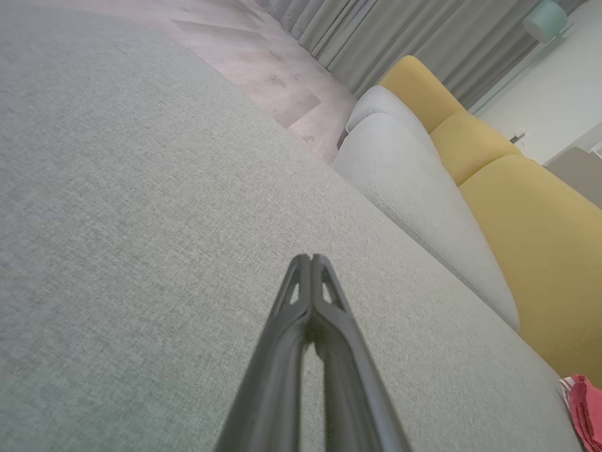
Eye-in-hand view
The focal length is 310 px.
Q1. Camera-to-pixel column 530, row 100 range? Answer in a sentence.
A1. The distance between the lens and pixel column 530, row 100 is 2.238m.

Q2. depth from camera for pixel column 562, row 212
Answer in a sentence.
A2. Judging by eye, pixel column 562, row 212 is 0.929m from the camera.

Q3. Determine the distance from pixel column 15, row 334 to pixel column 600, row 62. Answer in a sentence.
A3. The 3D distance between pixel column 15, row 334 and pixel column 600, row 62 comes to 2.839m.

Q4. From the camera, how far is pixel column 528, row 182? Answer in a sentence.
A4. From the viewpoint of this photo, pixel column 528, row 182 is 1.177m away.

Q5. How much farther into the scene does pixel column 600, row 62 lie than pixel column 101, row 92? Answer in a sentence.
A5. In this image, pixel column 600, row 62 is behind pixel column 101, row 92 by roughly 1.596m.

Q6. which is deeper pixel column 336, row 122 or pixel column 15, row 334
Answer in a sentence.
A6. When pixel column 336, row 122 and pixel column 15, row 334 are compared by camera distance, the farther is pixel column 336, row 122.

